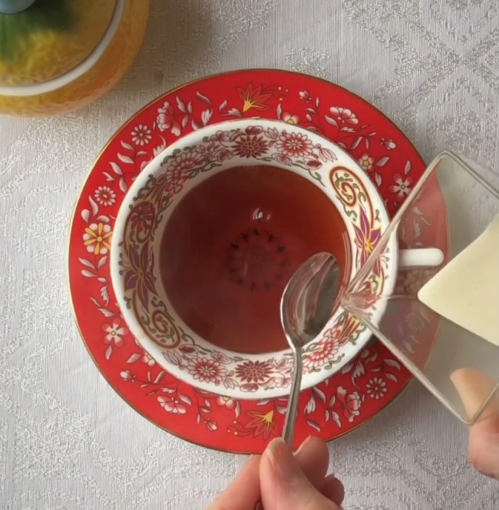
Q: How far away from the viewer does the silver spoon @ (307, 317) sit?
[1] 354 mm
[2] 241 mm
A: 1
